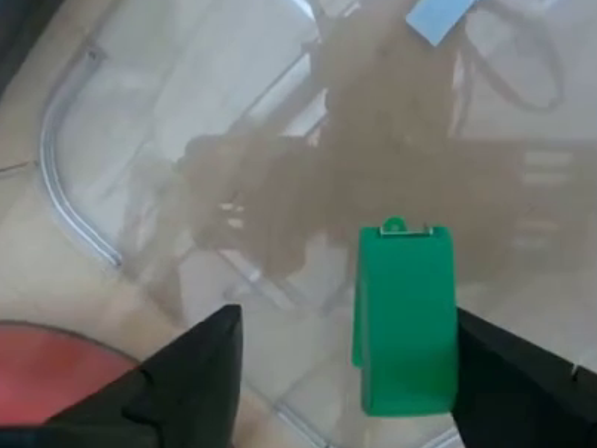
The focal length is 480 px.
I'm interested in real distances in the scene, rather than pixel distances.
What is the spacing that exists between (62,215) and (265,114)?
63 mm

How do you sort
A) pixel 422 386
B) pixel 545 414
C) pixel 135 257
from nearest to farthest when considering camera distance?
pixel 545 414, pixel 422 386, pixel 135 257

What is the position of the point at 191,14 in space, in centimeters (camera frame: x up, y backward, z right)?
(4.7, -10.8, -2.4)

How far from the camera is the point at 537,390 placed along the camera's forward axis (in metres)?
0.068

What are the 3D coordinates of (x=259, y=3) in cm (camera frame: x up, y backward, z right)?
(4.8, -10.6, -0.8)

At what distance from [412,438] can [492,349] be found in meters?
0.073

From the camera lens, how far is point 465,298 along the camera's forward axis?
0.123 m

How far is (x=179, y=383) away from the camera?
68 millimetres

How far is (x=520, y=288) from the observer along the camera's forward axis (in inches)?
4.75

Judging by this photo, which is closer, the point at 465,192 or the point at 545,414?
the point at 545,414

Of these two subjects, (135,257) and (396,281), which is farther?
(135,257)

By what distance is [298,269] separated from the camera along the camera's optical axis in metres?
0.126

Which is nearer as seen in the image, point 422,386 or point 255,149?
point 422,386

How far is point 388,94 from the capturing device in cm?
10.9

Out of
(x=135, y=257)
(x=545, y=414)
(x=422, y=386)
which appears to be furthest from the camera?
(x=135, y=257)

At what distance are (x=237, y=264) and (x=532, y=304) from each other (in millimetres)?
77

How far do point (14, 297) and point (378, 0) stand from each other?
0.422 feet

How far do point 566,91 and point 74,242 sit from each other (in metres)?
0.127

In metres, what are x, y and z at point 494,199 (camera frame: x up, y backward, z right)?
(0.006, -0.114, 0.046)

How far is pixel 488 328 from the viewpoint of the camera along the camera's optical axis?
0.299ft

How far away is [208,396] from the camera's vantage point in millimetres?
77

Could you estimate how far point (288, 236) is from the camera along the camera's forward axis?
12.3 cm

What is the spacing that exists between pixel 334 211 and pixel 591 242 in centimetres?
6.2
